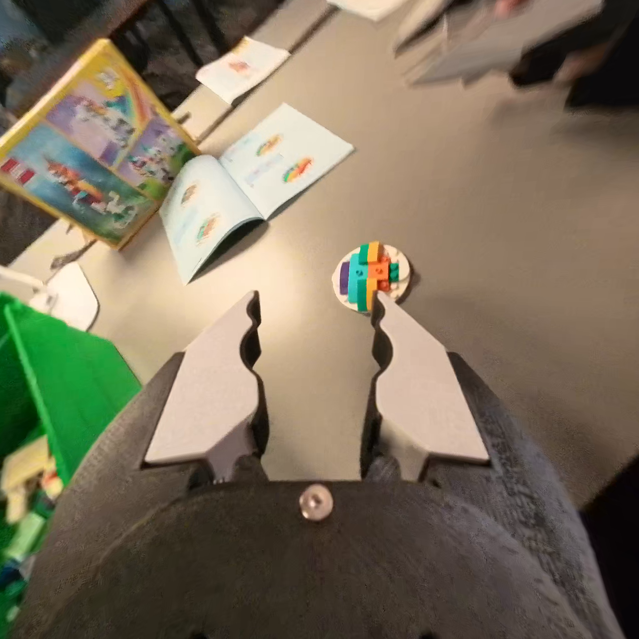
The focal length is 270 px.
### If I'm looking through this camera, how far away is the point at x=436, y=227? Report lengths in centimetres.
approx. 22.3 cm

### Can you tell how far the point at x=259, y=138 is from the camera? Report lengths in centimetres.
approx. 37.0 cm

### How do the point at x=133, y=163 and the point at x=262, y=94 compare, which is closer to the camera?
the point at x=133, y=163

### How far does the point at x=416, y=384 lie from the point of view of this shot? Report lengths in centimetres.
approx. 8.0 cm

### Where along the depth axis is the point at x=209, y=286, counting from the camera? Report lengths in centimetres.
approx. 29.6 cm

